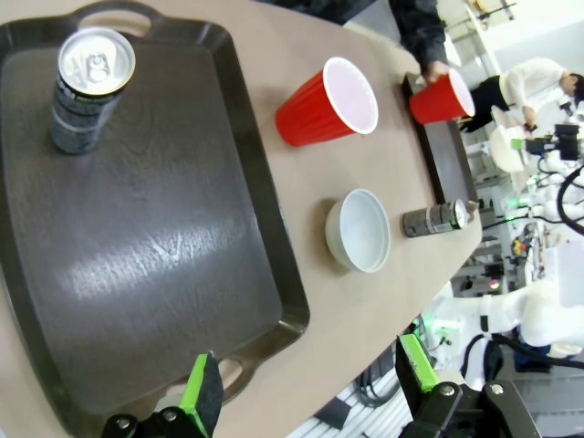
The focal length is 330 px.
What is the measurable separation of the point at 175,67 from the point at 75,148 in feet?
0.538

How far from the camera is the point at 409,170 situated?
0.662 m

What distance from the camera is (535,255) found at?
2.456 metres

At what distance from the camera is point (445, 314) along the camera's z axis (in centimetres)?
95.3

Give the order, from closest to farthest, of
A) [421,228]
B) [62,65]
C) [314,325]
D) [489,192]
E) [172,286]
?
1. [62,65]
2. [172,286]
3. [314,325]
4. [421,228]
5. [489,192]

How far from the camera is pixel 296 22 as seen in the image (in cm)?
50.5

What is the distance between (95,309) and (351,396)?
704 mm

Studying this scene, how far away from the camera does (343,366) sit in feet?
1.471

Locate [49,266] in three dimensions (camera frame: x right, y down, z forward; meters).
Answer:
(-0.196, 0.034, 0.226)

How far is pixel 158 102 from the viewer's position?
0.318m

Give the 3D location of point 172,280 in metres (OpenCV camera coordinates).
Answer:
(-0.110, 0.053, 0.307)

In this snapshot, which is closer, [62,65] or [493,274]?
[62,65]

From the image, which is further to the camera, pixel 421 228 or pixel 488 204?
pixel 488 204

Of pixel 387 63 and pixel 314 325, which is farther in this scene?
pixel 387 63

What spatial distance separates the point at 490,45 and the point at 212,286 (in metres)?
4.053

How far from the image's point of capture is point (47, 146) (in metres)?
0.232

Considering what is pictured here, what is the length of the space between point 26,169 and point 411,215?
58.1 centimetres

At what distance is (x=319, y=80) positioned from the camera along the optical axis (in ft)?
1.154

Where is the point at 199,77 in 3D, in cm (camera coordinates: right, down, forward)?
(-10.2, -17.8, 35.9)

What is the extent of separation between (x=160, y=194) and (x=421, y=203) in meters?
0.551

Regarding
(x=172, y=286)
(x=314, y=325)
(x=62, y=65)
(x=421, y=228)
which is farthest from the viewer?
(x=421, y=228)

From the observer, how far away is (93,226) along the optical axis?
0.259 m

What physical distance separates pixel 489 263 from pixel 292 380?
2.736m
